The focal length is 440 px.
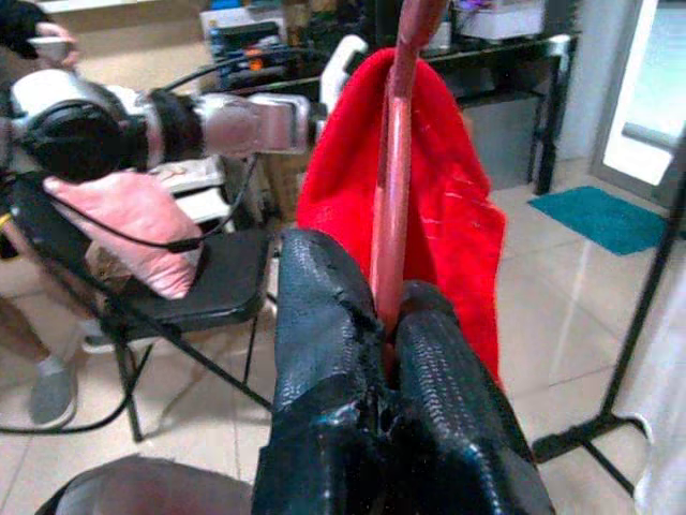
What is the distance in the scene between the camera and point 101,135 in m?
0.31

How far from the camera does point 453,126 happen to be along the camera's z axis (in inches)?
6.18

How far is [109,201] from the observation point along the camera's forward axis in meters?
0.95

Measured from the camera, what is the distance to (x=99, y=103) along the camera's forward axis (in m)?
0.31

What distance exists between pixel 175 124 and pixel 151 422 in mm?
1027

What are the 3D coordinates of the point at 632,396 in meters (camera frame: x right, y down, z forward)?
(0.609, 0.299, 0.887)

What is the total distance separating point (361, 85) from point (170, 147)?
26.6cm

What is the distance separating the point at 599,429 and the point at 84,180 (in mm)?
1065

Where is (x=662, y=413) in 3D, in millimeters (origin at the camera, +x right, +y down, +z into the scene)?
(580, 289, 767)

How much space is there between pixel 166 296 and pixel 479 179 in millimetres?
991

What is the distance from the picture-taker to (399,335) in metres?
0.07

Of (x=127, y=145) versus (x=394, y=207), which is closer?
(x=394, y=207)

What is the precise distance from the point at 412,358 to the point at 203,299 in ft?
3.27

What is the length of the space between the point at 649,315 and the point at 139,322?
1.04m

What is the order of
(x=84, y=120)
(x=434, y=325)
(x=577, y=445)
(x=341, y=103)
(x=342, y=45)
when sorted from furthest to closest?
(x=577, y=445), (x=342, y=45), (x=84, y=120), (x=341, y=103), (x=434, y=325)

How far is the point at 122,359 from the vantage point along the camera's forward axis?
1.00 metres

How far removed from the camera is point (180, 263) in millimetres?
1027

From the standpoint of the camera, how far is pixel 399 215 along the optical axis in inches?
3.24

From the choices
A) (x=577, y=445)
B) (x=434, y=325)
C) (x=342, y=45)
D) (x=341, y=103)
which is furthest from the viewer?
(x=577, y=445)

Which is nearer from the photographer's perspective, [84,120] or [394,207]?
[394,207]

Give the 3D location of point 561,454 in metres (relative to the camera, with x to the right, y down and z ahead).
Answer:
(0.477, 0.435, 0.920)

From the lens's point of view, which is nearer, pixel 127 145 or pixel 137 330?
pixel 127 145

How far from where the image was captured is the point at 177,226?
102.3 cm
